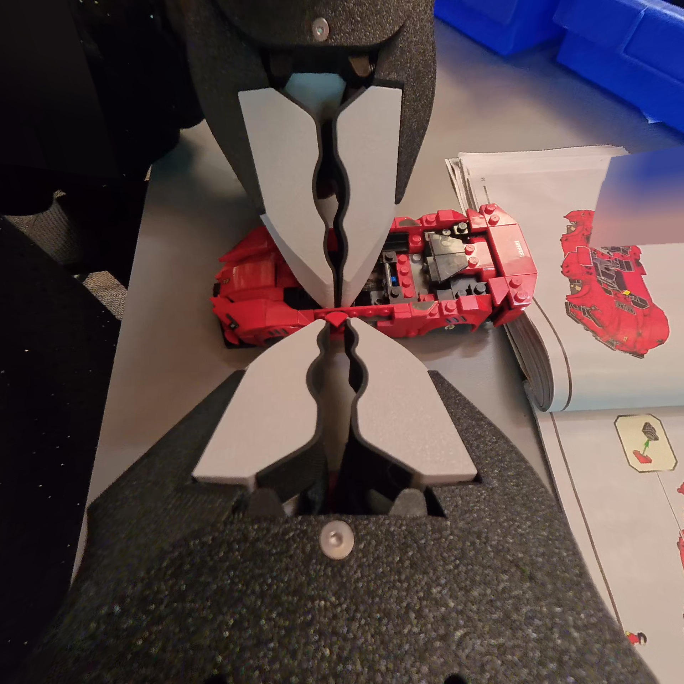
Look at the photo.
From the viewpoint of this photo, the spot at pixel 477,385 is 6.1 inches away.
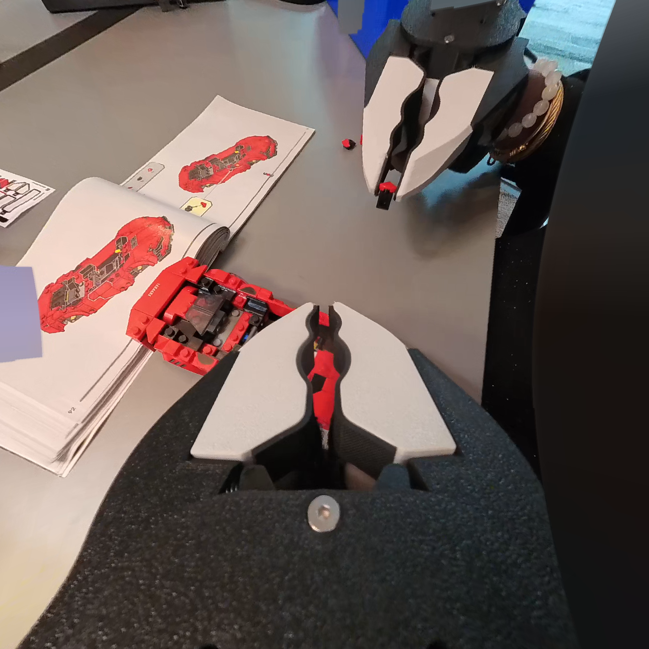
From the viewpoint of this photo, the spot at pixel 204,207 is 9.9 inches away.
